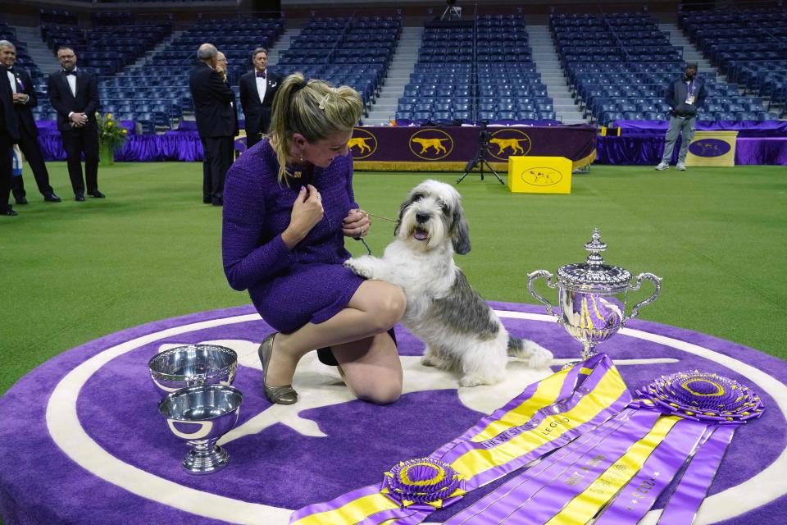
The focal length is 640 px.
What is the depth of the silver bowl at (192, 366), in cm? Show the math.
Edges: (149, 373), (237, 361)
True size ~ 35.0 cm
Size in pixels = sqrt((237 - 149)**2 + (373 - 361)**2) = 89 px
Distance = focal length * true size / size in pixels = 640 * 35.0 / 89 = 251.7 cm
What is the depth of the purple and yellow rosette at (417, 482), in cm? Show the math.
Edges: (381, 488), (463, 491)
True size ~ 24.6 cm
Size in pixels = sqrt((463 - 381)**2 + (491 - 488)**2) = 82 px
Distance = focal length * true size / size in pixels = 640 * 24.6 / 82 = 192.0 cm
